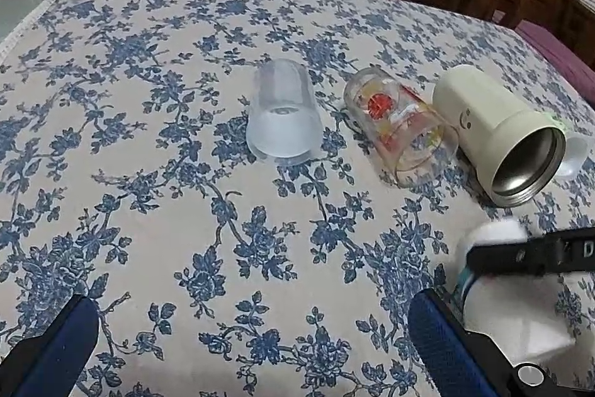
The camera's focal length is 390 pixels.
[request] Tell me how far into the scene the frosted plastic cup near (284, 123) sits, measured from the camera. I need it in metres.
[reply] 0.300 metres.
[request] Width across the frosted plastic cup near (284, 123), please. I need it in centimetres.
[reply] 5.7 centimetres.
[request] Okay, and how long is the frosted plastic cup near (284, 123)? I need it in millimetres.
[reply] 93 millimetres.
